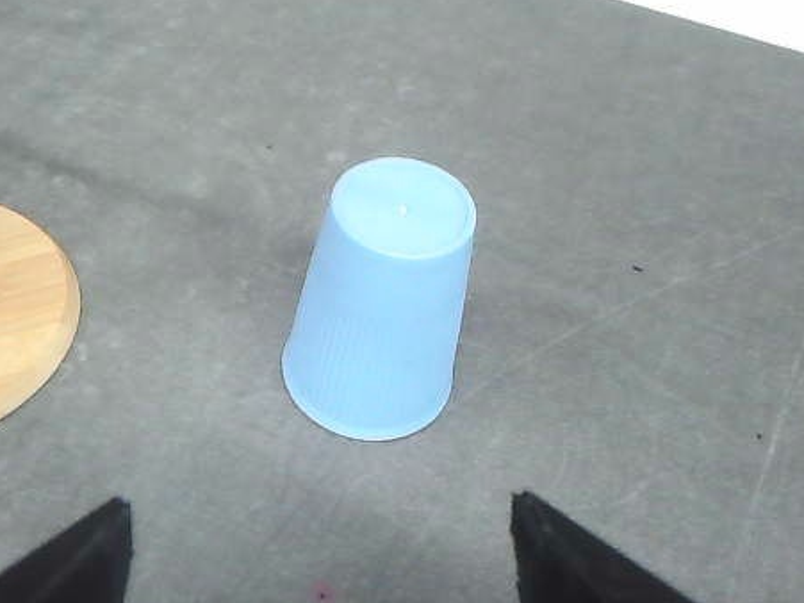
From this photo, how wide is the ribbed blue cup at pixel column 371, row 345?
Around 6.8 cm, I'd say.
how big is the ribbed blue cup at pixel column 371, row 345 lengthwise
It's 12.7 cm long.
Need depth of the ribbed blue cup at pixel column 371, row 345 from the camera.
33.3 cm, roughly.
